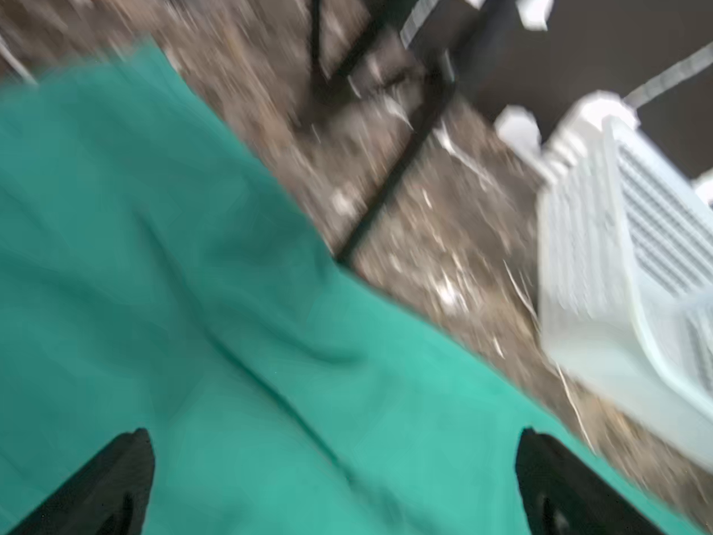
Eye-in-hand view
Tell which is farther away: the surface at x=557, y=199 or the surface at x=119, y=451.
the surface at x=557, y=199
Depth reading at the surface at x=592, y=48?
The depth is 38.4 cm.
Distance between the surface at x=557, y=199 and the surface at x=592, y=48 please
About 14.6 cm, straight-line.
